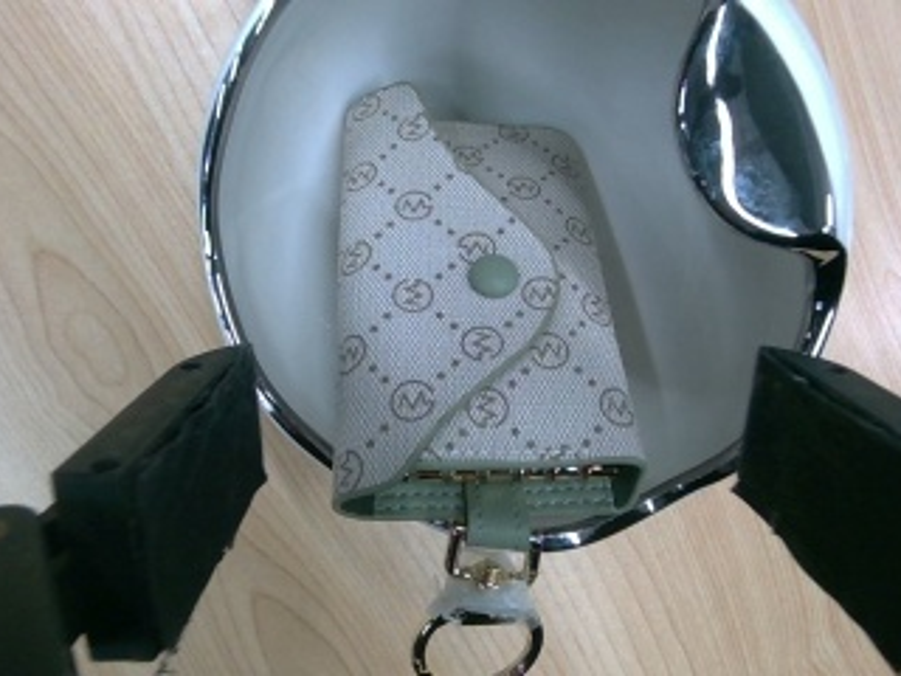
If the picture loses rows of pixels from its bottom, does the green snap button at (494, 271) outlast the grey monogram-patterned pouch?
yes
If you slide a sheet of paper down over the printed photo from its top edge, which of the green snap button at (494, 271) or the grey monogram-patterned pouch gets hidden first?
the green snap button
